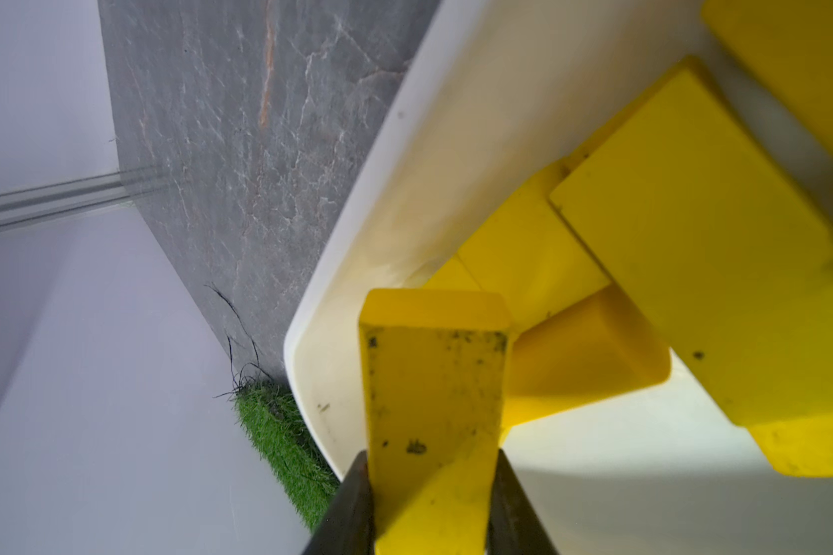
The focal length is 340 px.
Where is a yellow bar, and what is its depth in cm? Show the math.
Position in the image: (434, 385)
Edge pixels: (366, 435), (499, 435)
Span in pixels = 499 - 366 = 133 px
True span ~ 2.8 cm
Depth = focal length * true span / span in pixels = 340 * 2.8 / 133 = 7.2 cm
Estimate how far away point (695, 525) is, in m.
0.12
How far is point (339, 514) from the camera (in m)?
0.07
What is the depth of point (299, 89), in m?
0.16
